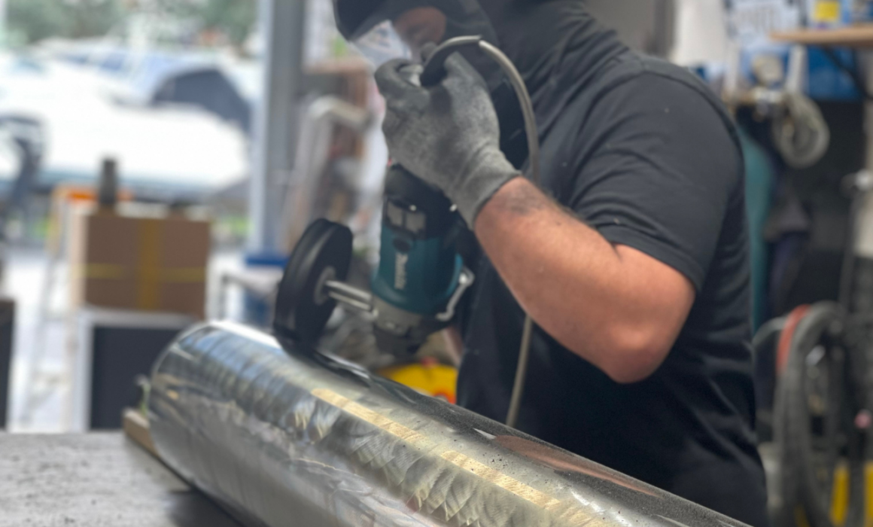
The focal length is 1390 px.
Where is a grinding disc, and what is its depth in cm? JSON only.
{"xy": [311, 281], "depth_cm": 155.9}
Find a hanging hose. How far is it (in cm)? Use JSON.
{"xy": [801, 131], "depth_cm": 343.5}
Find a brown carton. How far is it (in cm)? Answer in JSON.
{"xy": [140, 261], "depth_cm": 399.4}
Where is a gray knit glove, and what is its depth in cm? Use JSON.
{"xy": [445, 132], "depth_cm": 139.5}
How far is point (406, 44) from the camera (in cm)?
151.1
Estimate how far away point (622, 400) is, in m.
1.510
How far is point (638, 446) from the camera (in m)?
1.515
